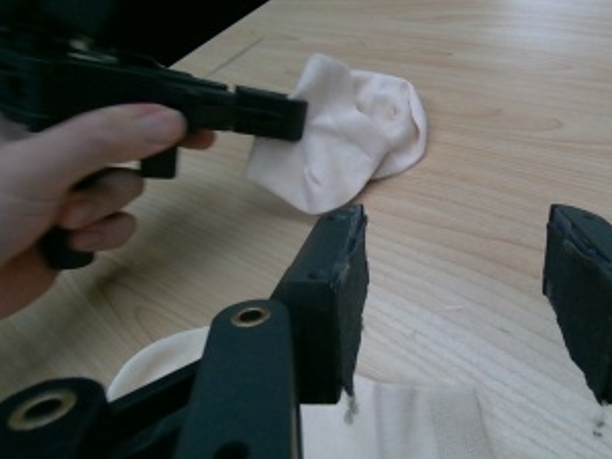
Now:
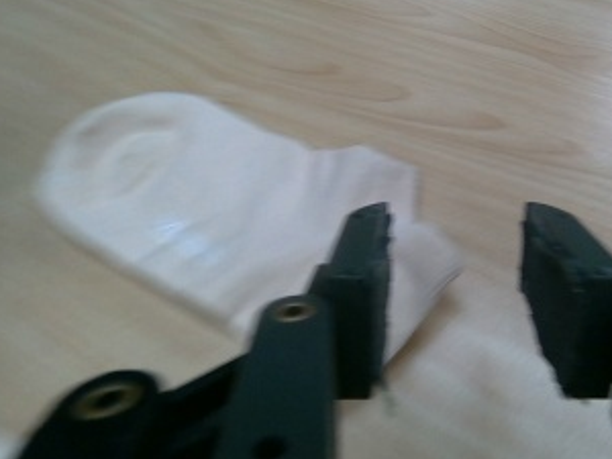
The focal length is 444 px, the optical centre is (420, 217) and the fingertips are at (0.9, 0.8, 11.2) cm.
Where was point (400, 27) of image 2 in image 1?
[547, 79]
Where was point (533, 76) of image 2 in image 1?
out of view
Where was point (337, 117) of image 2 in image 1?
[509, 144]
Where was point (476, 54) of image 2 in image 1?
out of view
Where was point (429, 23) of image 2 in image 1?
[570, 74]
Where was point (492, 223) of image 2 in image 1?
out of view
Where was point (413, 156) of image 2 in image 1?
[575, 166]
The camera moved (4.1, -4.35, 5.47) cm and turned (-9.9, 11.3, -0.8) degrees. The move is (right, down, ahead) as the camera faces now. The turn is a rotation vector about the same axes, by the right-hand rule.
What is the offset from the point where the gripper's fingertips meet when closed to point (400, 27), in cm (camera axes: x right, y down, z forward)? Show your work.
Same point in image 1: (547, 79)
Lens distortion: small
Without the rotation = (547, 79) rotated by (9.9, -11.3, 0.8) degrees = (464, -3)
Shift in x = 464 - 400 = 64 px
Pixels from centre = 464 - 420 = 44 px
Depth = (focal length * move right - pixels from centre * move ahead) / shift = (444 * 4.1 - 44 * 5.47) / 64 = (1820.4 - 240.68) / 64 = 1579.72 / 64 = 24.7 cm
Right of the camera = (x - centre x) * depth / focal length = (400 - 420) * 24.7 / 444 = -1.1 cm
Down from the camera = (y - centre y) * depth / focal length = (27 - 217) * 24.7 / 444 = -10.6 cm
From the fingertips = (right, down, depth) - fingertips = (-1.1, -10.6, 24.7) - (0.9, 0.8, 11.2) = (-2.0, -11.4, 13.5) cm
Would closing now pinch that exact spot? no
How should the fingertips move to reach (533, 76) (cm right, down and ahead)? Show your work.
Same point in image 1: out of view, so can't triangulate
Depth: about 21.7 cm
Right of the camera = (x - centre x) * depth / focal length = (533 - 420) * 21.7 / 444 = 5.5 cm
Down from the camera = (y - centre y) * depth / focal length = (76 - 217) * 21.7 / 444 = -6.9 cm
From the fingertips = (right, down, depth) - fingertips = (5.5, -6.9, 21.7) - (0.9, 0.8, 11.2) = (4.6, -7.7, 10.5) cm
Would closing now pinch that exact spot? no
